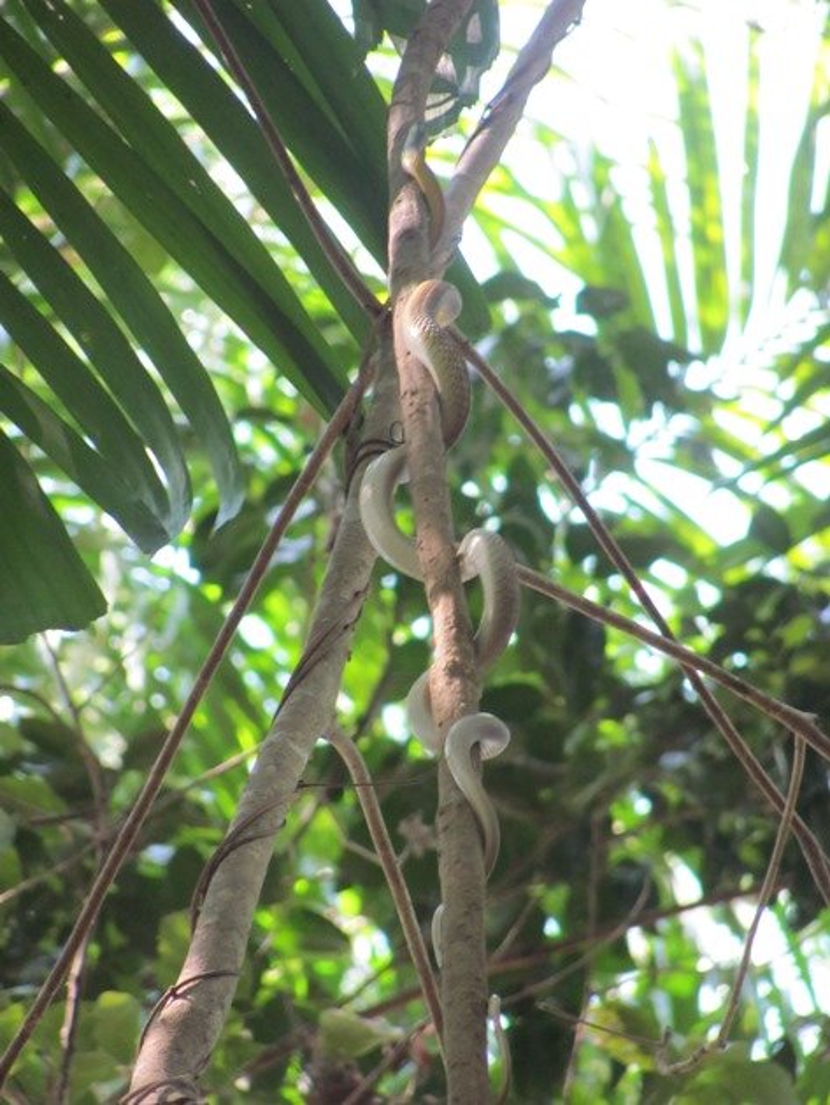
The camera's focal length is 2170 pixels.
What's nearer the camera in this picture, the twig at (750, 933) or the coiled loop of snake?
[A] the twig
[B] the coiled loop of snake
[B]

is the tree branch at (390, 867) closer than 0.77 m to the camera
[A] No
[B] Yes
[A]

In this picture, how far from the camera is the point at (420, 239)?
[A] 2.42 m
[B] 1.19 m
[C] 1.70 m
[C]

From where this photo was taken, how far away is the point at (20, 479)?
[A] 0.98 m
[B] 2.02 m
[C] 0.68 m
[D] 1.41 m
[B]

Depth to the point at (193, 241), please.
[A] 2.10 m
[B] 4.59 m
[A]

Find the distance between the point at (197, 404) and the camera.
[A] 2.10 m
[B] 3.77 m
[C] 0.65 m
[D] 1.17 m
[A]

